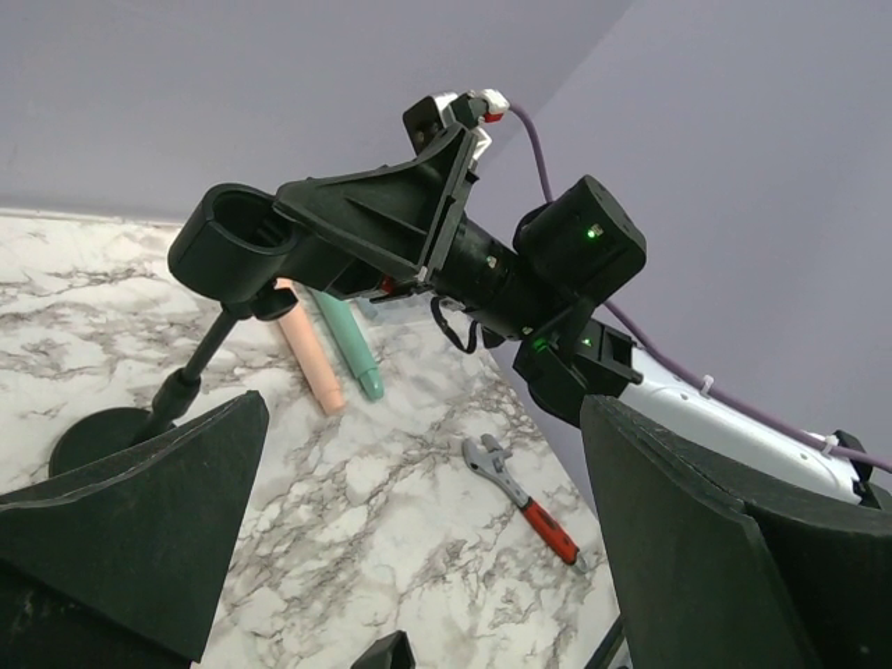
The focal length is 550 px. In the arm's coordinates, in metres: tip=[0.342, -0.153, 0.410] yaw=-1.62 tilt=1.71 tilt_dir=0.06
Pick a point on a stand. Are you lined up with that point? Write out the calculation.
Stand: pixel (101, 435)
Going straight down, the gripper lands: below the picture
Gap right in the picture ≈ -0.072 m
Gap up in the picture ≈ 0.193 m
Picture right, in the arm's axes = (cos(yaw), sin(yaw)) = (cos(-1.62), sin(-1.62)) = (-0.049, -0.999)
Picture up, in the arm's axes = (-sin(yaw), cos(yaw)) = (0.999, -0.049)
Move = gap right · picture right + gap up · picture up = -0.072 · (-0.049, -0.999) + 0.193 · (0.999, -0.049) = (0.196, 0.062) m
New position = tip + move = (0.342, -0.153) + (0.196, 0.062) = (0.538, -0.091) m
Length of the move = √(0.196² + 0.062²) = 0.206 m
Lined up (within 0.02 m)? 0.206 ≥ 0.02, so no
